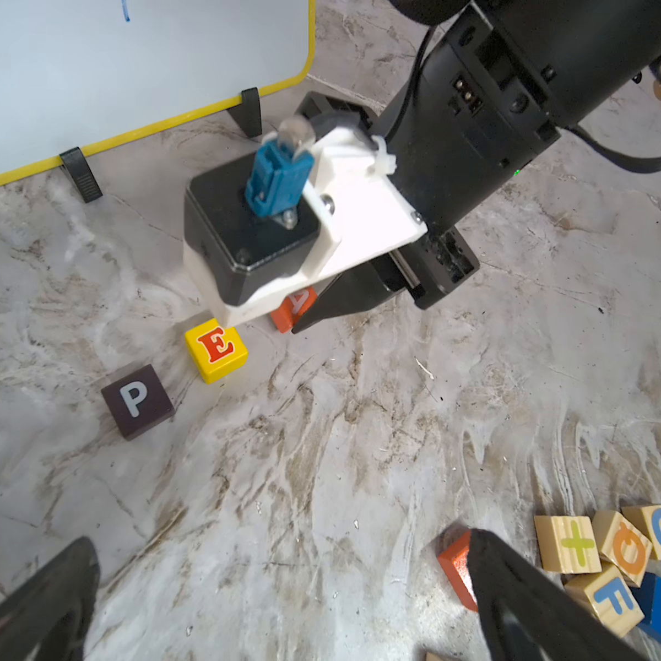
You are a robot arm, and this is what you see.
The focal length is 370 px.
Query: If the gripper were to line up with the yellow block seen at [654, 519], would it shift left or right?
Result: right
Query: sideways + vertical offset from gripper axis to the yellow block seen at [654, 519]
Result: right: 243 mm / down: 119 mm
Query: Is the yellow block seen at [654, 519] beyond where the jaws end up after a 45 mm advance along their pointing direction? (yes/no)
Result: yes
